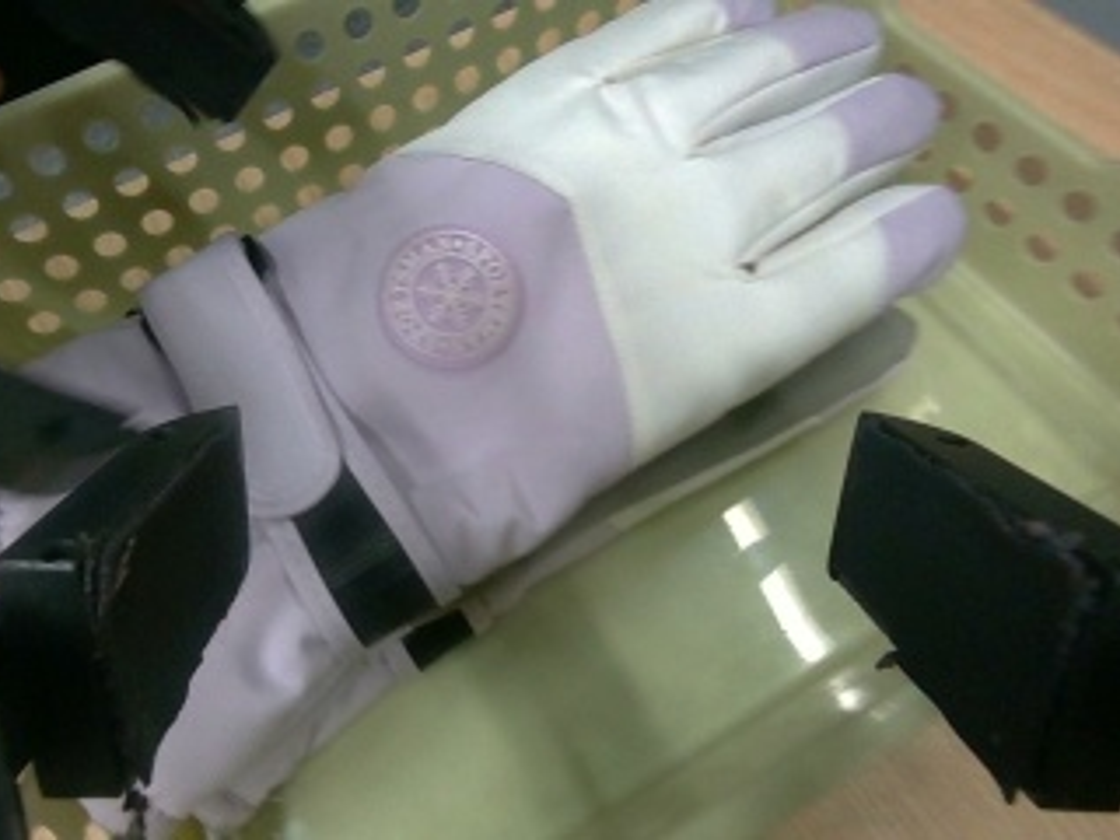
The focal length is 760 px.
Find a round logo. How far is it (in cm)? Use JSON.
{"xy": [453, 295], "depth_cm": 16.0}
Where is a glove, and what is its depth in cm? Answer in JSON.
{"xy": [621, 246], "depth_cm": 16.3}
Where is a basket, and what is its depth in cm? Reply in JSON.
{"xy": [673, 698], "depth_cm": 18.1}
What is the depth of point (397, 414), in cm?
15.8
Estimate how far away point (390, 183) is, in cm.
17.4
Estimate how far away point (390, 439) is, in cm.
15.6
